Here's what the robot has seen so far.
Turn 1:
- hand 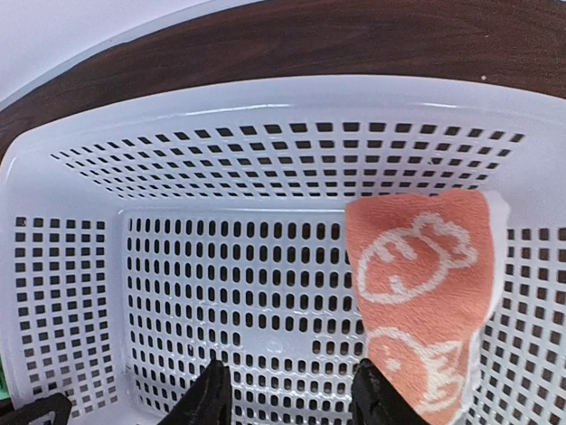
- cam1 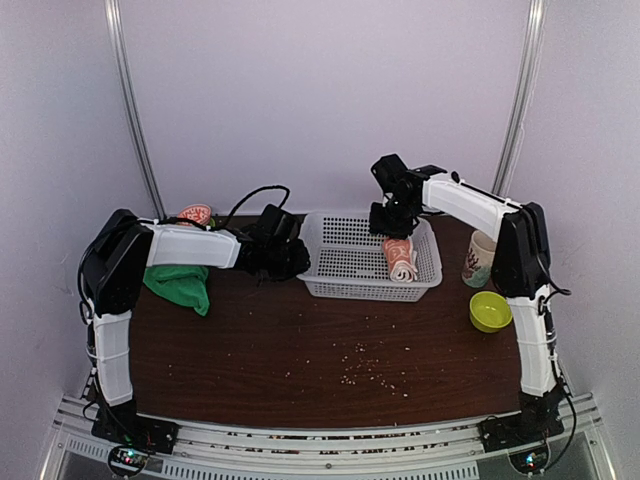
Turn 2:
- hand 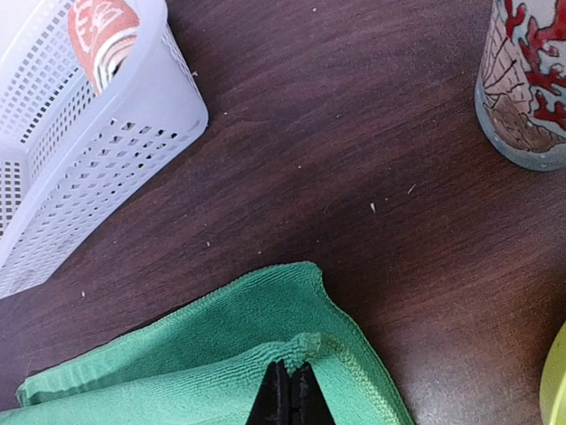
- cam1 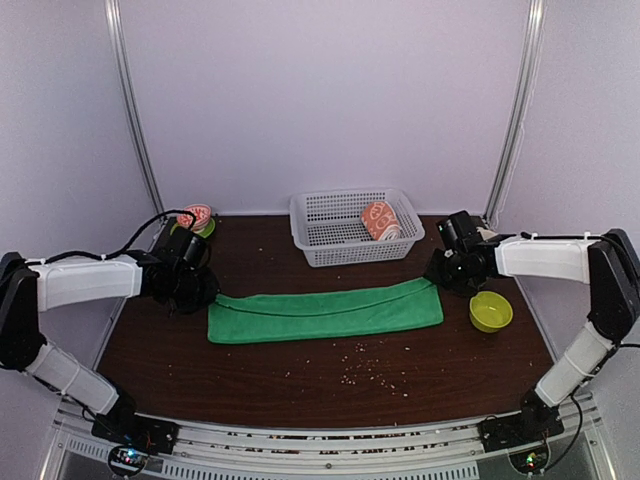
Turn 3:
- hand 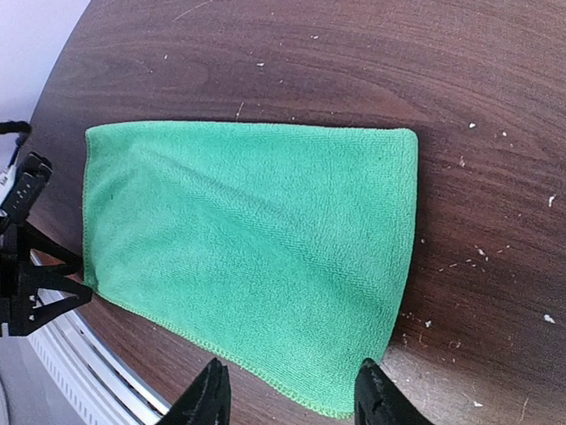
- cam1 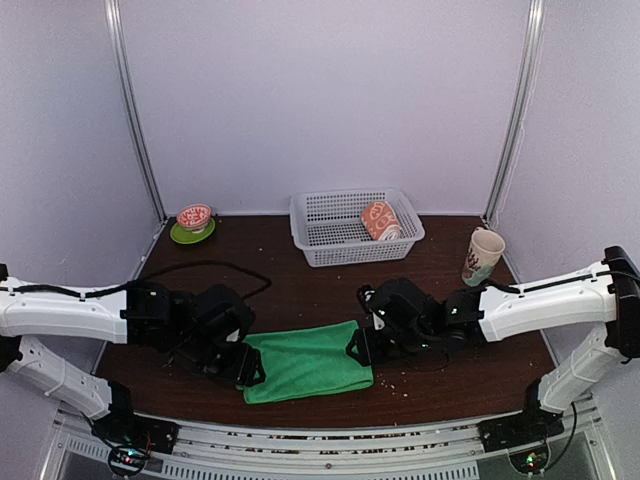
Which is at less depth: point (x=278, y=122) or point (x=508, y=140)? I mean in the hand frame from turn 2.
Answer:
Point (x=508, y=140)
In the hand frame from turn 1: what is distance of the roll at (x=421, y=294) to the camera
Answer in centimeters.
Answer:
Around 13.9 cm
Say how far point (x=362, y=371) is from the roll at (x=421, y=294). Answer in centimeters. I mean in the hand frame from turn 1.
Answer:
Around 7.5 cm
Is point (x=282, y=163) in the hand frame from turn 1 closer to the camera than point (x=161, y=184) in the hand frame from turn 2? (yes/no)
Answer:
Yes
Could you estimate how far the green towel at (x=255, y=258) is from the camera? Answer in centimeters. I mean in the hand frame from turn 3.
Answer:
Around 18.4 cm
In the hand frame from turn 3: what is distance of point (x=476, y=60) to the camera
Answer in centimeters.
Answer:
Around 15.8 cm
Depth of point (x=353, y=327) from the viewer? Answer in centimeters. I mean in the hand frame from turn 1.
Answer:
Around 19.3 cm
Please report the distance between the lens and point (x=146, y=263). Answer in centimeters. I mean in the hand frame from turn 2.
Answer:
Around 21.6 cm
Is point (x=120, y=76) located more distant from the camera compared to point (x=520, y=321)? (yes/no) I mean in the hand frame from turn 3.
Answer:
Yes
